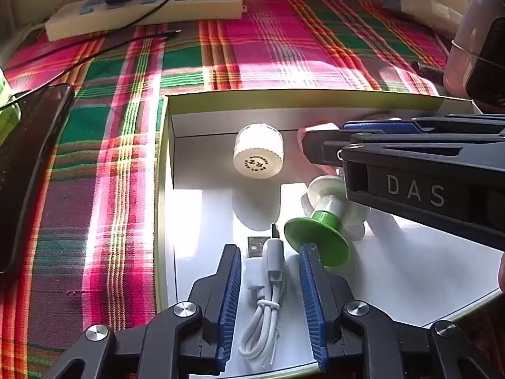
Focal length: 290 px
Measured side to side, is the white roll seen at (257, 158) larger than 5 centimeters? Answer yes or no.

no

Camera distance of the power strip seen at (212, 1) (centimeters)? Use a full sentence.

From the lens, the power strip seen at (212, 1) is about 28.8 centimeters away.

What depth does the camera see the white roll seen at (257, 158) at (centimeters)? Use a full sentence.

In this image, the depth of the white roll seen at (257, 158) is roughly 15.6 centimeters.

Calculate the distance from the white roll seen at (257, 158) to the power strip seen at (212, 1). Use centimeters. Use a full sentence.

The straight-line distance between the white roll seen at (257, 158) and the power strip seen at (212, 1) is 24.0 centimeters.

